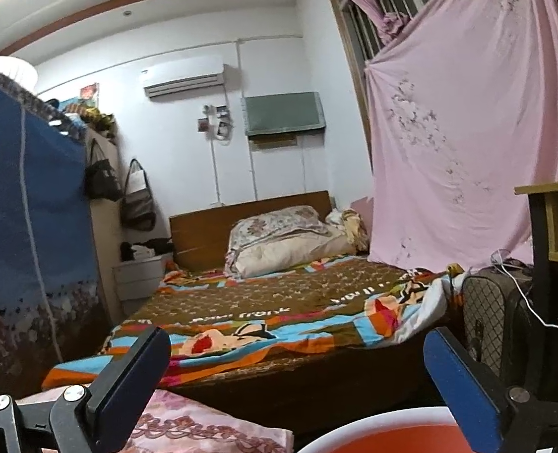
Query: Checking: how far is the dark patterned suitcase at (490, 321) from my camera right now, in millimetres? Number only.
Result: 586
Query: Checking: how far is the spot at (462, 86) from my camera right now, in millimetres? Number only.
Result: 963
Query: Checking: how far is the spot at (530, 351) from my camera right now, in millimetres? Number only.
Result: 456
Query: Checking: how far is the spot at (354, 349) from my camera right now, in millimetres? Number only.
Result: 649
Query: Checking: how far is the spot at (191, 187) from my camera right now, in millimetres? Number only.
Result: 2656
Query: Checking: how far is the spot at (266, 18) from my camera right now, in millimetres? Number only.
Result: 2773
